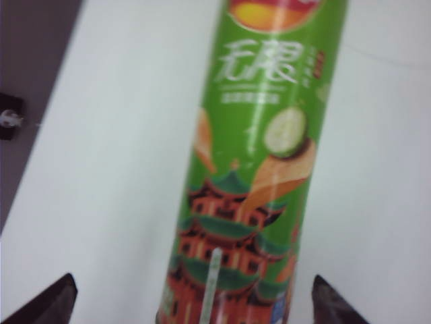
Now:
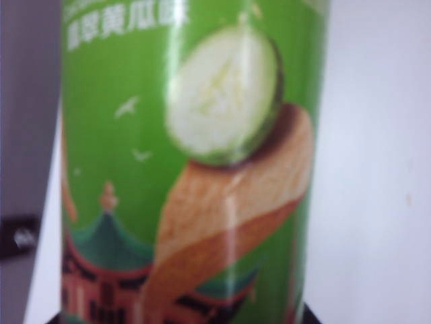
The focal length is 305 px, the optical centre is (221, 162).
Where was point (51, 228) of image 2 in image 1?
[88, 19]
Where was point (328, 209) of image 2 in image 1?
[406, 31]
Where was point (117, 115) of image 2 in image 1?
moved
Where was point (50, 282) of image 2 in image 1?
[79, 76]
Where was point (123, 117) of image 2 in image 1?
moved
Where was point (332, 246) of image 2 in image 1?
[402, 68]
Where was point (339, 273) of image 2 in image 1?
[403, 96]
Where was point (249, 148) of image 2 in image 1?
moved
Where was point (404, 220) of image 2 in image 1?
out of view
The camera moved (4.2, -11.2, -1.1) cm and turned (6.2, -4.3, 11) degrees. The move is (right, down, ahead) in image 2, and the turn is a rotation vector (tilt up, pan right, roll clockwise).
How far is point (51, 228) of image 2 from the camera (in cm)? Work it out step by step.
In image 1: (88, 19)
Lens distortion: small
With the camera's turn undone = (88, 19) rotated by (-6.2, 4.3, -11) degrees = (99, 84)
Disparity in y = 84 - 228 = -144 px
Pixels from centre = 84 - 162 = -78 px
Depth = (focal length · move down - pixels from centre · move ahead) / disparity = (305 · (-11.2) - (-78) · (-1.1)) / (-144) = (-3416 - 85.8) / (-144) = -3501.8 / (-144) = 24.3 cm
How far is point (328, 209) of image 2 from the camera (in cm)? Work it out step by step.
In image 1: (406, 31)
Lens distortion: small
With the camera's turn undone = (406, 31) rotated by (-6.2, 4.3, -11) degrees = (403, 29)
Disparity in y = 29 - 209 = -180 px
Pixels from centre = 29 - 162 = -133 px
Depth = (focal length · move down - pixels from centre · move ahead) / disparity = (305 · (-11.2) - (-133) · (-1.1)) / (-180) = (-3416 - 146.3) / (-180) = -3562.3 / (-180) = 19.8 cm
